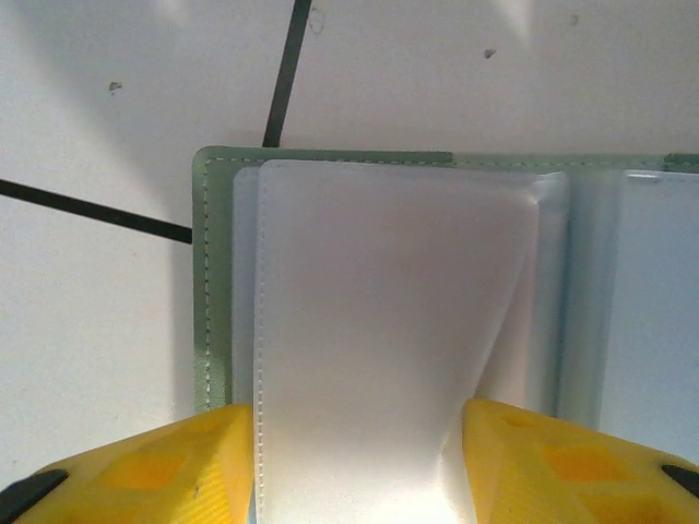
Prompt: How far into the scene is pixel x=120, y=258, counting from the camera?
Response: It's about 0.109 meters away.

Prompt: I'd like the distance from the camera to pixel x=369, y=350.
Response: It's roughly 0.091 meters from the lens.

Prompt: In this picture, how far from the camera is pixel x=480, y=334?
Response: Around 0.091 meters.

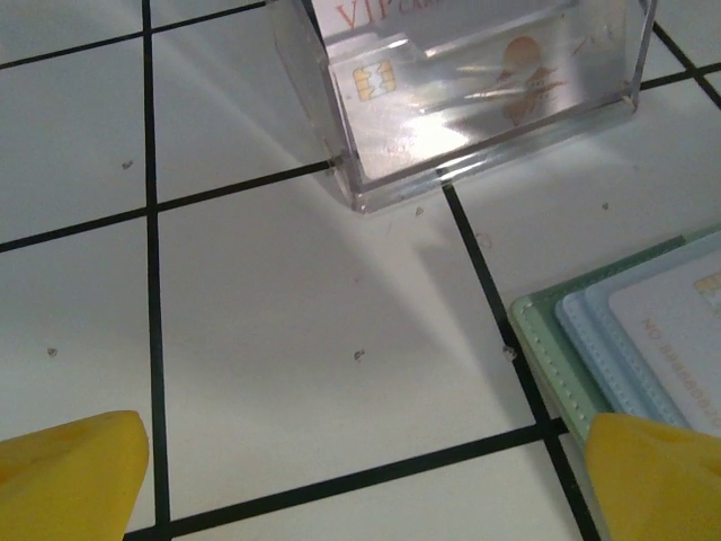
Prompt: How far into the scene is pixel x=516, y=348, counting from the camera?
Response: It's about 0.122 meters away.

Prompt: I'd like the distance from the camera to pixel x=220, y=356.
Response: It's roughly 0.129 meters from the lens.

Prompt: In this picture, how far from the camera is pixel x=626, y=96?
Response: Around 0.149 meters.

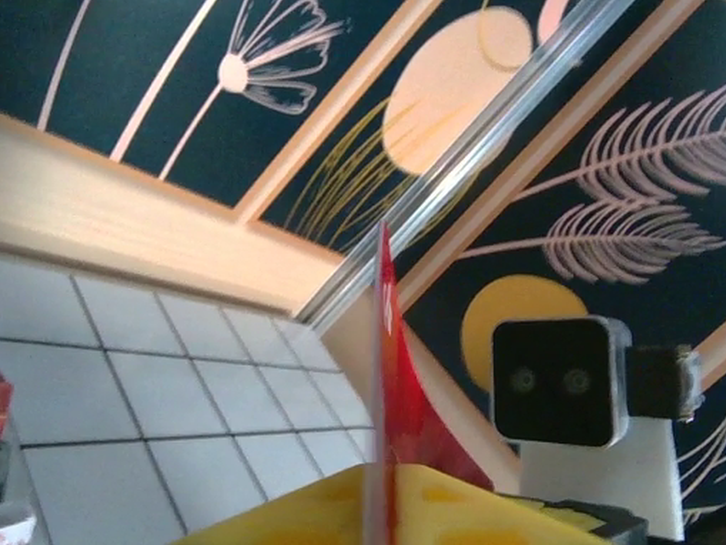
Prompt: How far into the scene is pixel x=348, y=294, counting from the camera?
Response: It's about 0.909 meters away.

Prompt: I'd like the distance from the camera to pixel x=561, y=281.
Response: It's roughly 0.763 meters from the lens.

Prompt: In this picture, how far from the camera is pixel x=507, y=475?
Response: Around 0.737 meters.

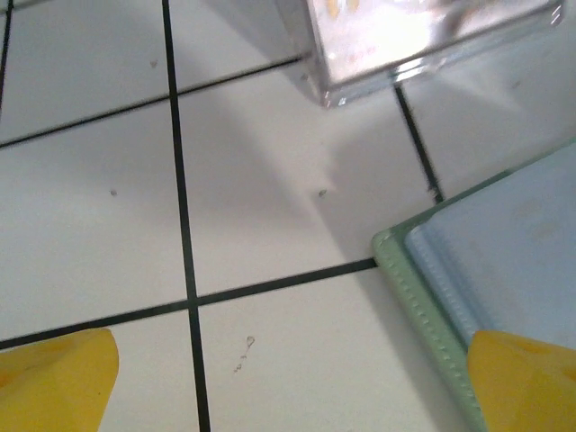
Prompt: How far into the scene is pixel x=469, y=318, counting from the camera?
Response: It's about 0.109 meters away.

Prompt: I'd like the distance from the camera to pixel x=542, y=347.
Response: It's roughly 0.079 meters from the lens.

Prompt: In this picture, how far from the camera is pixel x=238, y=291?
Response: Around 0.135 meters.

